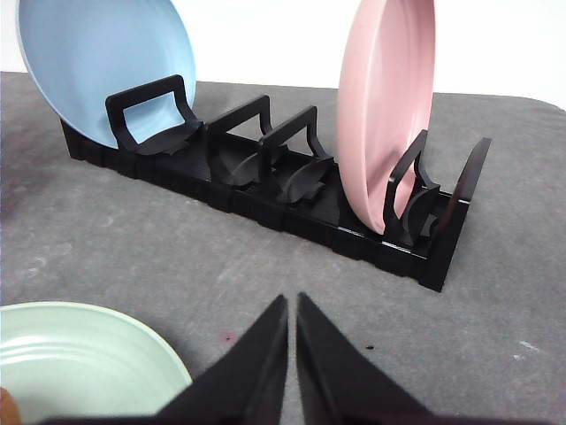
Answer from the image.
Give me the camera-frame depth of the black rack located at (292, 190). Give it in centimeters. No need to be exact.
About 37 centimeters from the camera.

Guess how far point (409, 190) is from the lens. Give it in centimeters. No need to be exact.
38 centimeters.

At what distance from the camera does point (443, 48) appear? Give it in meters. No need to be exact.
Point (443, 48) sits about 0.64 meters away.

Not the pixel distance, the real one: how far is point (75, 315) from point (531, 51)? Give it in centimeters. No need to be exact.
About 72 centimeters apart.

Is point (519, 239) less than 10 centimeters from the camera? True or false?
false

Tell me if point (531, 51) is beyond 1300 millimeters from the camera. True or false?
false

